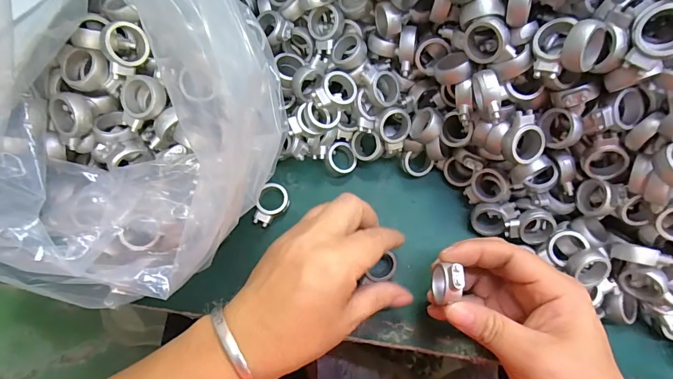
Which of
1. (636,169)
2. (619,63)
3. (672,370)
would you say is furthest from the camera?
(672,370)

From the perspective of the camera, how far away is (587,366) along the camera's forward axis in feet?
0.683

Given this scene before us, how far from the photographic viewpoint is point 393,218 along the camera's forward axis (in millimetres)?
318

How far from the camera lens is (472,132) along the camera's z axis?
0.901 ft

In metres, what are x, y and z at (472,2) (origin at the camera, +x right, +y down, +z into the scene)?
(0.084, -0.115, 0.241)

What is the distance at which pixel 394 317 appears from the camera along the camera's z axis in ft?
0.959

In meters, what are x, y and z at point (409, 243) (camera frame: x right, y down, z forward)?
(0.058, 0.043, 0.310)

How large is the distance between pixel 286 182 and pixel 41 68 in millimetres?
174

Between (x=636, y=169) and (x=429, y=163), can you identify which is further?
(x=429, y=163)

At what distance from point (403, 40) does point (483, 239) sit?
0.483ft

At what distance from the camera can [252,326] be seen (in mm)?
213

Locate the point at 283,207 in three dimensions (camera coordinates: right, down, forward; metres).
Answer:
(-0.042, 0.014, 0.305)

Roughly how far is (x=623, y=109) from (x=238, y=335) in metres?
0.275

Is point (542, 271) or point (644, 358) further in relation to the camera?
point (644, 358)

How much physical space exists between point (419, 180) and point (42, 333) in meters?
1.079

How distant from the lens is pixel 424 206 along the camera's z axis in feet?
1.047

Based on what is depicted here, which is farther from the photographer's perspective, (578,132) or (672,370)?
(672,370)

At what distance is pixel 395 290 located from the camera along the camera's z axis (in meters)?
0.264

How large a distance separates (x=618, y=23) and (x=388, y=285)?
7.85 inches

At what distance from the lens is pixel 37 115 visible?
23.6 cm

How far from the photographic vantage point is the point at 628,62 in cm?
21.0

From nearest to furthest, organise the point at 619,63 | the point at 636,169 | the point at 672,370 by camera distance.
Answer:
the point at 619,63
the point at 636,169
the point at 672,370

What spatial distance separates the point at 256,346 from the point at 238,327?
14 mm
